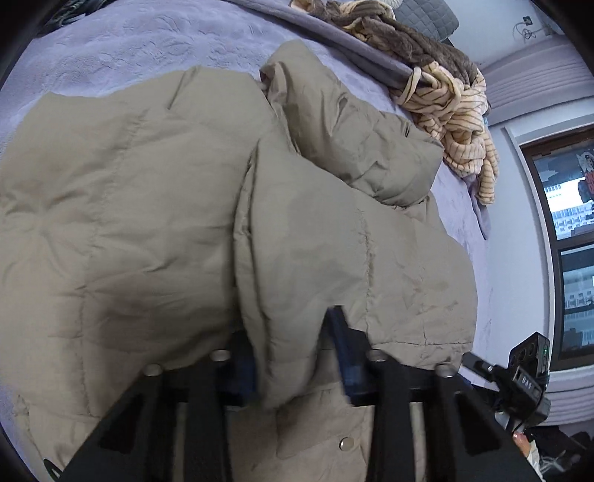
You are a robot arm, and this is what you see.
What's the 3D distance the snap button at [347, 442] to the spot at pixel [157, 191]? Roughly is fine. Don't guess: give unknown if it isn't shown. -> around 9 inches
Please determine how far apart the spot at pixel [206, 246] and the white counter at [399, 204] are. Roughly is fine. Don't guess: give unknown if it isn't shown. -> unknown
